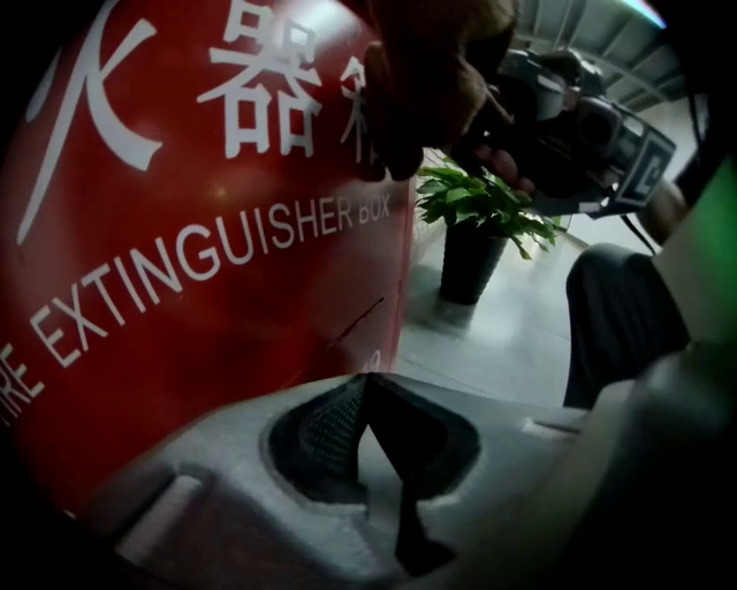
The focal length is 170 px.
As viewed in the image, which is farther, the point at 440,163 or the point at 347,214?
the point at 440,163

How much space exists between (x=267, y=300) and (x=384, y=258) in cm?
10.3

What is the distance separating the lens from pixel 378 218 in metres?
0.120

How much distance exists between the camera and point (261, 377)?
0.077 metres

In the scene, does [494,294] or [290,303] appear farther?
[494,294]

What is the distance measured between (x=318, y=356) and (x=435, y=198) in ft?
2.093

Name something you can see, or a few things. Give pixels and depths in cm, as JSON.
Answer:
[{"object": "red fire extinguisher box", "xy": [209, 289], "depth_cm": 4.7}, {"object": "potted plant", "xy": [478, 213], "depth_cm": 43.6}]

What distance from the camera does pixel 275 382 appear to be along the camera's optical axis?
85mm

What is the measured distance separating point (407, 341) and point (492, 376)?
0.298 meters

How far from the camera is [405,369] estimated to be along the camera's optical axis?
1.584 feet

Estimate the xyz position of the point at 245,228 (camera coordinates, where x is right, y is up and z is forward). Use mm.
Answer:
(-43, 22, 52)

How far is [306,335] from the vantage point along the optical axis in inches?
3.82

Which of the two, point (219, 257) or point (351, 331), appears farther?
point (351, 331)

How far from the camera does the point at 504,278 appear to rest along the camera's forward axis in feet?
2.987

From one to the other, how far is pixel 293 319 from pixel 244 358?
0.098 feet

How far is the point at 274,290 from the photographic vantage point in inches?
2.79

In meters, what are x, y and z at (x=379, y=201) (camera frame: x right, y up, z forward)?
(0.009, 0.065, 0.114)

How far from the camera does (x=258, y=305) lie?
6.6 cm
